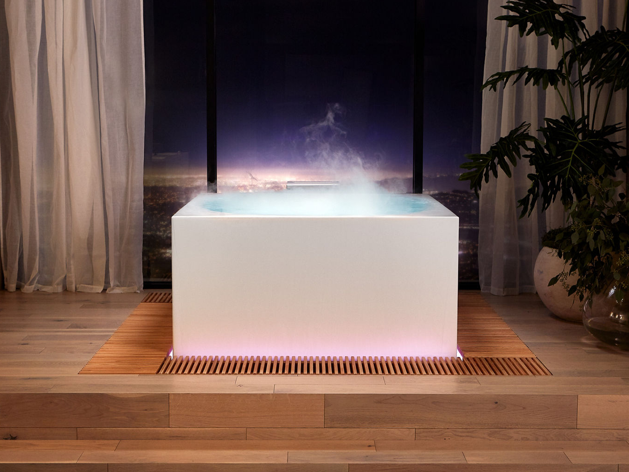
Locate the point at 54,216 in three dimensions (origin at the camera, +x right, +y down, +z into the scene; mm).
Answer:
(-1324, -101, 4044)

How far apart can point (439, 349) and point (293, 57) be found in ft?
7.67

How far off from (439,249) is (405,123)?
200 centimetres

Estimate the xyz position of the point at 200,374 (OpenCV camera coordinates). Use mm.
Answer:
(-400, 487, 2767)

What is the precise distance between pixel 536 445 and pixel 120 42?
2772mm

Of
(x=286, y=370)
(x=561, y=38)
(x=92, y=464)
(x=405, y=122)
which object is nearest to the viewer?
(x=92, y=464)

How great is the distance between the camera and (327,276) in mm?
2900

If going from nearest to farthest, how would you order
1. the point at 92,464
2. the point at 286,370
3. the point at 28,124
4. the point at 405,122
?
the point at 92,464 → the point at 286,370 → the point at 28,124 → the point at 405,122

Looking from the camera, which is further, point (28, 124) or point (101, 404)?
point (28, 124)

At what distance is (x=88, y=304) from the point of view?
12.6 feet

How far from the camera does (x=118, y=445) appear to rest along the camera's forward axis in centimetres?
248

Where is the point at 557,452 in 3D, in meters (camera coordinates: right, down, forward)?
(0.76, 0.68, 2.45)

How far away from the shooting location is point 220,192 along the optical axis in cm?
403

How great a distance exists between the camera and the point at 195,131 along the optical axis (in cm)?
454

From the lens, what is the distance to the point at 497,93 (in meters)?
4.00

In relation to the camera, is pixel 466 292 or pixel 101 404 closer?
pixel 101 404

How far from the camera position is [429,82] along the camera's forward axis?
4.75 m

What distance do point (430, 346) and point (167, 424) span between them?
1013 millimetres

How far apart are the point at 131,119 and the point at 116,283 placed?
841 mm

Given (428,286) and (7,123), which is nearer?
(428,286)

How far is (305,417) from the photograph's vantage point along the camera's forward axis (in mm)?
2556

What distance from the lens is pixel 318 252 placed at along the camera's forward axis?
2.88 m

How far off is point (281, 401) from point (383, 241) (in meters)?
0.71
